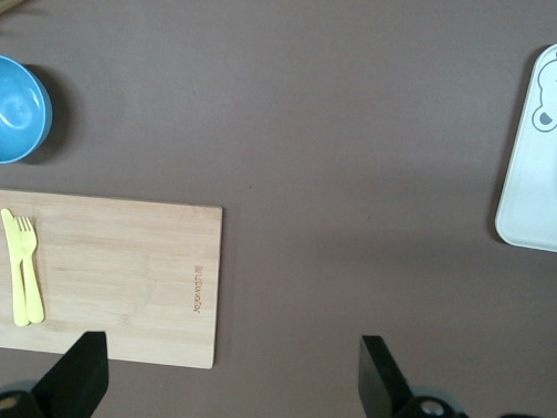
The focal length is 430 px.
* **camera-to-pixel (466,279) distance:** 61 centimetres
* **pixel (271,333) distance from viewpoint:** 63 centimetres
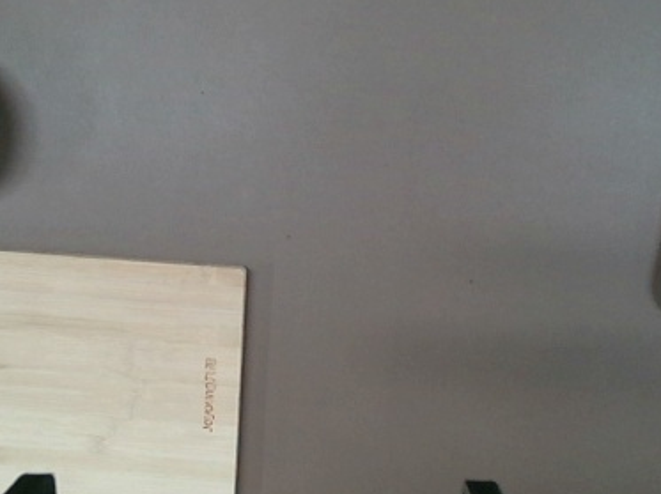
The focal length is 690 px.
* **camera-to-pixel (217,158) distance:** 61 centimetres
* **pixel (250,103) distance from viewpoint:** 60 centimetres
